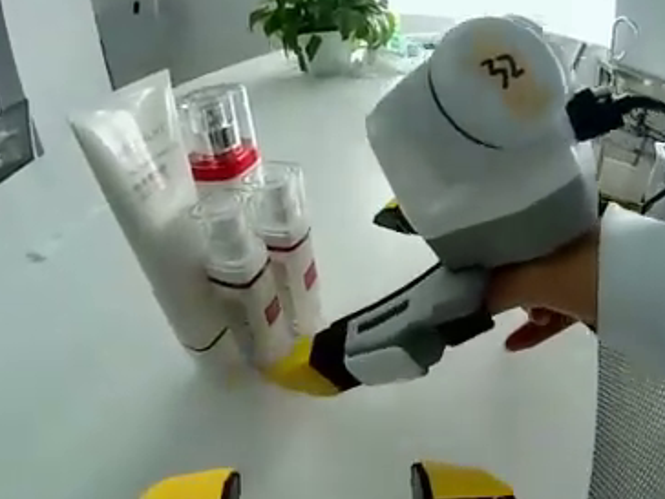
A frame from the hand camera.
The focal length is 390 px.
**Question:** Do you see a white tube anywhere? (Y/N)
**Answer:** Y

**Question:** The potted plant — depth? (Unit: cm) Just the number. It may not be in the frame, in which case answer 'N/A'.
**Answer:** 85.7

**Question:** Along the viewing direction, how far away is the point at 90,53? (Unit: cm) Just the number.
**Answer:** 217.7

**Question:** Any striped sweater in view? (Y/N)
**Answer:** N

